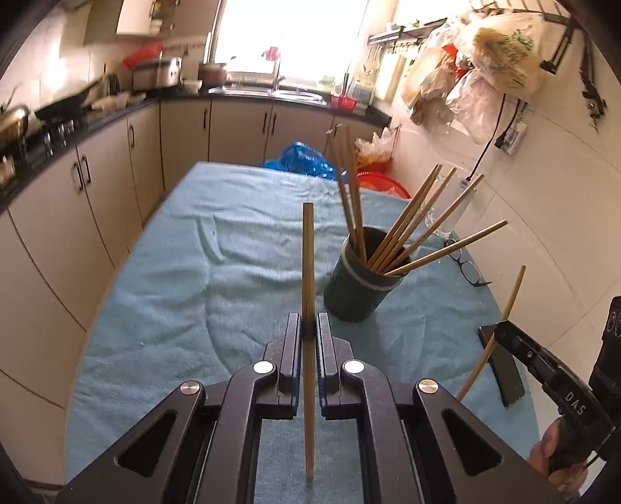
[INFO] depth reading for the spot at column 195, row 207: 0.396m
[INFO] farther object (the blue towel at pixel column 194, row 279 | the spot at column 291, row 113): The spot at column 291, row 113
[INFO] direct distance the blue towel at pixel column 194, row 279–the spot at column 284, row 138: 1.271m
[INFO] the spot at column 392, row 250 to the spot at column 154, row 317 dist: 0.301m
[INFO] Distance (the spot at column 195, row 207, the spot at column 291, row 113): 1.109m
